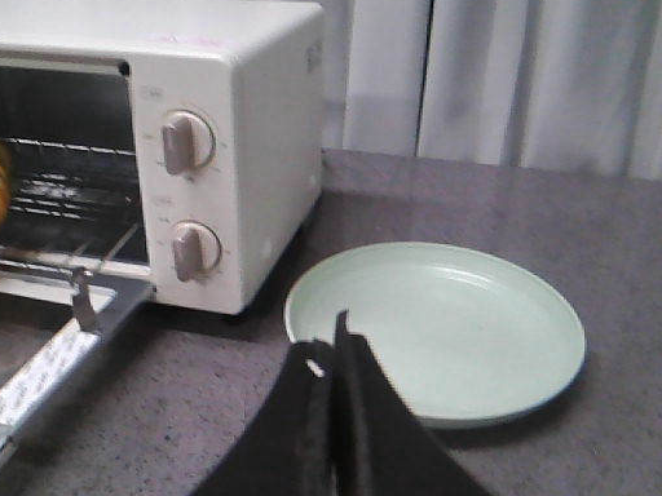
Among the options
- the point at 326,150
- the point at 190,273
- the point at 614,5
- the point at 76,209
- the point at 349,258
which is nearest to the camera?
the point at 190,273

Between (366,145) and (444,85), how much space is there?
0.12 meters

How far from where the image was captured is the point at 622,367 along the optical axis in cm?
43.4

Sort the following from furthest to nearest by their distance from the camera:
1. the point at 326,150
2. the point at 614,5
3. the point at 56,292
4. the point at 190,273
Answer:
the point at 326,150
the point at 614,5
the point at 56,292
the point at 190,273

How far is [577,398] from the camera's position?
40.7 centimetres

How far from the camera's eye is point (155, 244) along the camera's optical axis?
0.41 meters

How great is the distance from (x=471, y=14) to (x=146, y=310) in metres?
0.46

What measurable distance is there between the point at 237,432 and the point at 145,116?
19.1 centimetres

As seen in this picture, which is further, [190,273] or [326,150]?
[326,150]

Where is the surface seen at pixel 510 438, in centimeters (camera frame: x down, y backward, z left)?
(10.9, -37.7, -10.3)

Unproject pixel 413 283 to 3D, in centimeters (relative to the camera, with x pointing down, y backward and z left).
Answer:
(2.8, -50.0, -6.4)

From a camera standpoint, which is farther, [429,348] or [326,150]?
[326,150]

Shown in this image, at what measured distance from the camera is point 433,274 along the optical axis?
0.51 metres

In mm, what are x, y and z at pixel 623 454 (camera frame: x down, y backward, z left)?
(115, -370, -164)

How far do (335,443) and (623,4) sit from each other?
0.67 metres

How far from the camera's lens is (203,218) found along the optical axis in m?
0.39

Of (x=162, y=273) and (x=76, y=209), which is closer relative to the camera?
(x=162, y=273)

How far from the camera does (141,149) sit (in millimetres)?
379

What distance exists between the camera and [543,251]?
56.8cm

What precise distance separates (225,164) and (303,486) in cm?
31.5

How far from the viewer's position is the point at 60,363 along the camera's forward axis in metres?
0.36

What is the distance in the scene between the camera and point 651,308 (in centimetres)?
49.5

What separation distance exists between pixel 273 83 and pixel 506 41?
0.37m
